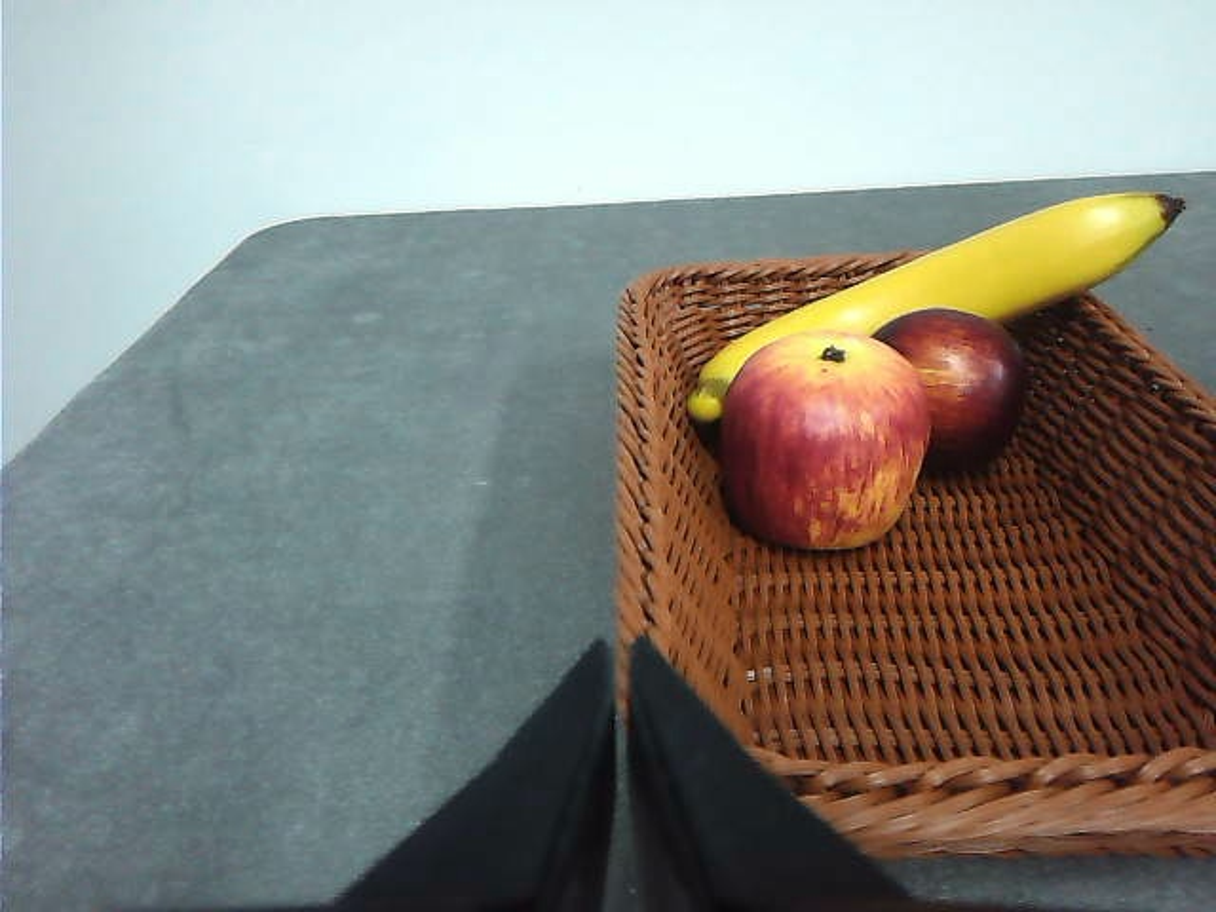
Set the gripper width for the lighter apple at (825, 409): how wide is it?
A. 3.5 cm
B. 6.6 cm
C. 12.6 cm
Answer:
B.
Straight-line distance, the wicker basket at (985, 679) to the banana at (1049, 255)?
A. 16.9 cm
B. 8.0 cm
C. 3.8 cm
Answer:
A.
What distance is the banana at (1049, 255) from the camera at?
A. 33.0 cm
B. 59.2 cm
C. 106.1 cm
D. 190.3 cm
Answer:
A.
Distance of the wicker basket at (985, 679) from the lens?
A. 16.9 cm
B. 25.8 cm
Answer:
B.
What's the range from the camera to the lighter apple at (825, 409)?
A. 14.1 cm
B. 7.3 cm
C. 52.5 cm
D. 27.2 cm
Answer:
D.
